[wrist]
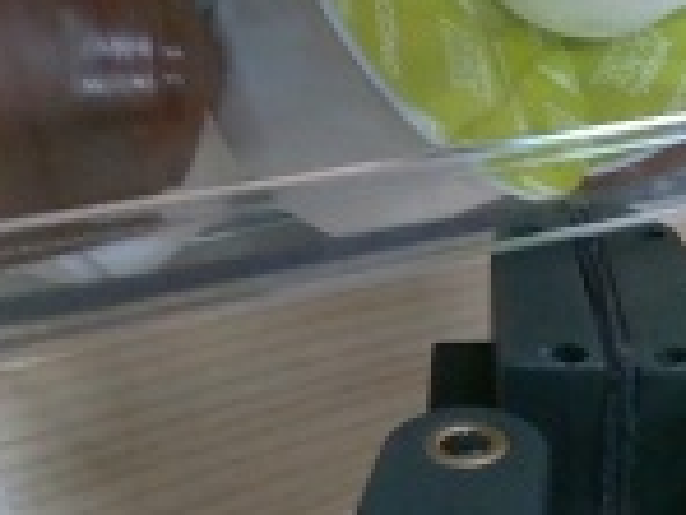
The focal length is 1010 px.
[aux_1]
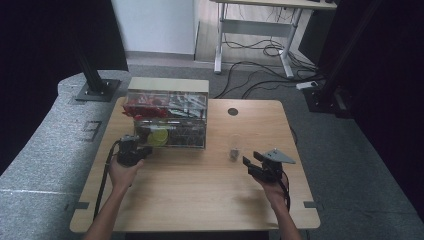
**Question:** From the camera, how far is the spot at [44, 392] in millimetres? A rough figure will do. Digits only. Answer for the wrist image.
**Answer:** 168

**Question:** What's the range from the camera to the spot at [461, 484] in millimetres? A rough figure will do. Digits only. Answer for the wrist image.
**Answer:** 73

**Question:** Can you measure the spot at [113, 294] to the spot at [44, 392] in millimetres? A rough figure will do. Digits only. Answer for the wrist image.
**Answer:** 72

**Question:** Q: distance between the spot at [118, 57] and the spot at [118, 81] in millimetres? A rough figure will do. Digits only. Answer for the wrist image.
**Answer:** 2

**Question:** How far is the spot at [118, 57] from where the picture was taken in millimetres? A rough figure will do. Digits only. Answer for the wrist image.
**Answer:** 108

